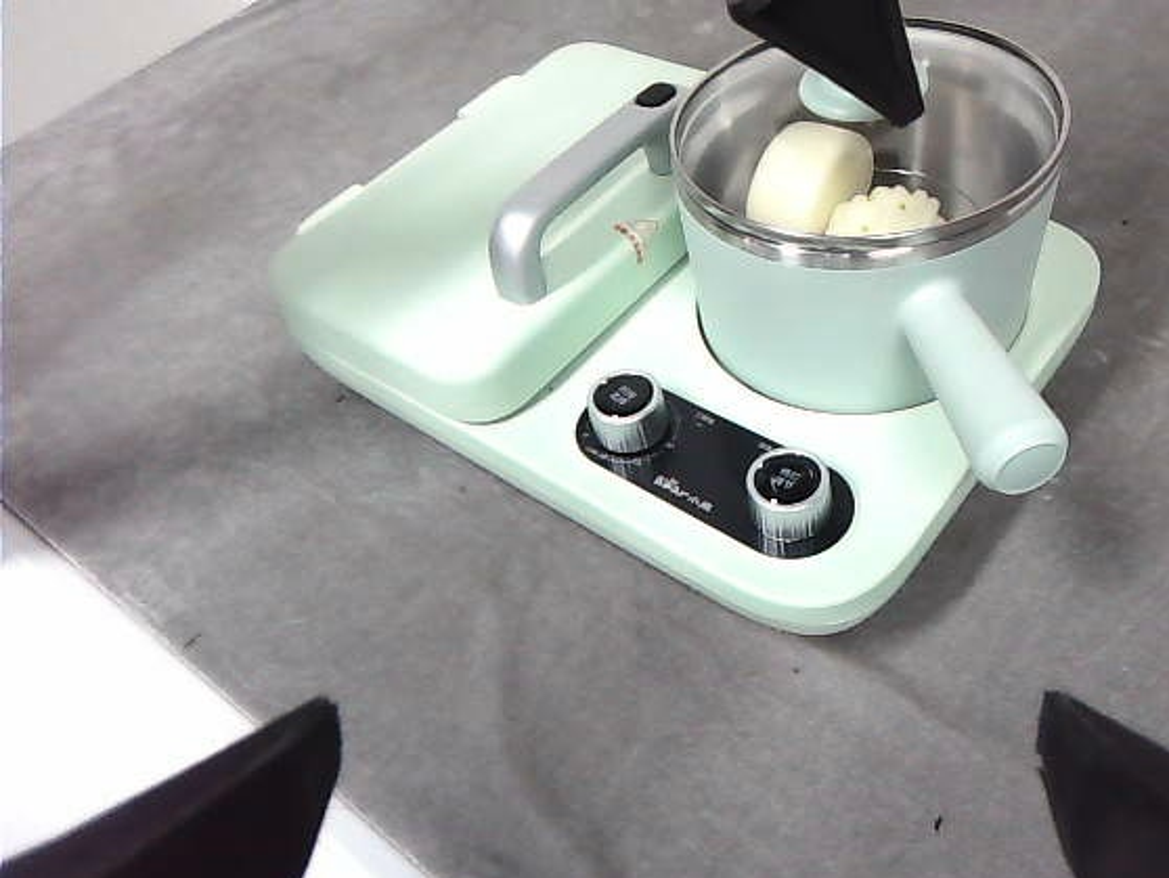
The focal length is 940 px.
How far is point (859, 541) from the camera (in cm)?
37.0
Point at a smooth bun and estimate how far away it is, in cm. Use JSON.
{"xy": [807, 172], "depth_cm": 40.6}
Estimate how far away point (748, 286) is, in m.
0.373
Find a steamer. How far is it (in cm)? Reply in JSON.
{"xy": [859, 315], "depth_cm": 36.1}
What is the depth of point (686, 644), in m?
0.414
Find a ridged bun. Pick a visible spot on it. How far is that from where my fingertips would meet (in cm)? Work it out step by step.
Where the fingertips would meet: pixel (694, 727), depth ~ 12.3 cm
Ridged bun: pixel (891, 210), depth ~ 40.1 cm
Forward = object depth - fingertip depth = 40.1 - 12.3 = 27.8 cm
Right of the fingertips ~ 8.6 cm
Down from the fingertips ~ -15.2 cm
Total distance = sqrt(forward**2 + right**2 + down**2) = sqrt(27.8**2 + 8.6**2 + (-15.2)**2) = 32.8 cm
